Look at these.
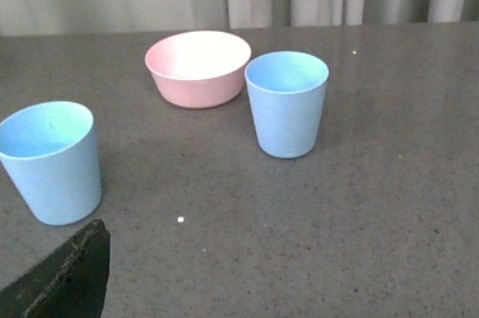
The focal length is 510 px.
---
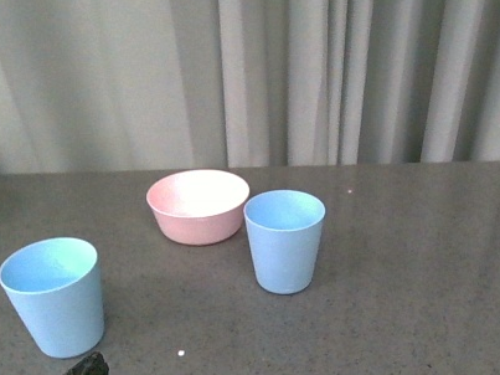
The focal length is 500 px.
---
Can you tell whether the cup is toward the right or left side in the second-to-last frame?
left
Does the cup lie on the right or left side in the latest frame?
left
